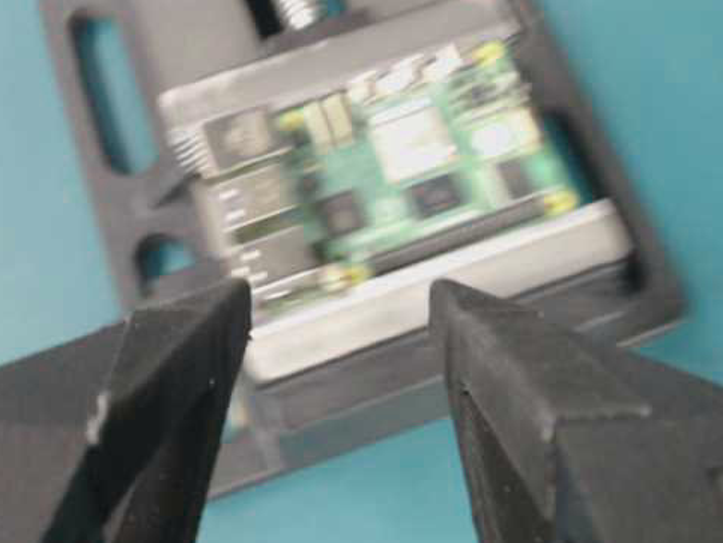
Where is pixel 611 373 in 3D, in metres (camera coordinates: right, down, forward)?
(0.024, 0.010, 0.095)

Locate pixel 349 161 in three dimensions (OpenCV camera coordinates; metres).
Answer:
(-0.003, -0.031, 0.272)

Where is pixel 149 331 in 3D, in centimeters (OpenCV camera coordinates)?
(-2.4, 0.7, 11.0)

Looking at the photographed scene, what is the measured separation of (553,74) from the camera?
1.094 feet

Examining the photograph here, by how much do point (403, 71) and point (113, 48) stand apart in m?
0.131

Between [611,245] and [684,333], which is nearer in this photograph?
[611,245]

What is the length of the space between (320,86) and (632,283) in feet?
0.379

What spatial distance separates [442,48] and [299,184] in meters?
0.059

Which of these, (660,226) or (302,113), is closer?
(302,113)

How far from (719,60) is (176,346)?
29.5 centimetres

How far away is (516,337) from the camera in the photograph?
111 millimetres

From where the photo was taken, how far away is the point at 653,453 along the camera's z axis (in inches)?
3.09

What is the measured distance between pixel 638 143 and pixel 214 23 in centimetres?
15.0

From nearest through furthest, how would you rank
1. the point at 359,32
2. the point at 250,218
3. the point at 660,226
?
the point at 250,218
the point at 359,32
the point at 660,226

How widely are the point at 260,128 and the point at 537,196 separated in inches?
3.02

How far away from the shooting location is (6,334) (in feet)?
1.034

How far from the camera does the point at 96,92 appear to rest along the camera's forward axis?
0.351 m

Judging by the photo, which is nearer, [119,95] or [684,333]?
[684,333]

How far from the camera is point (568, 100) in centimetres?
32.7

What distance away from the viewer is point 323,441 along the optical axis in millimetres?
279

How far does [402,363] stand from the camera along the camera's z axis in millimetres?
256

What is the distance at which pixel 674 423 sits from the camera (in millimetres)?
82

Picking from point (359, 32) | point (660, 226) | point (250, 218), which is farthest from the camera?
point (660, 226)
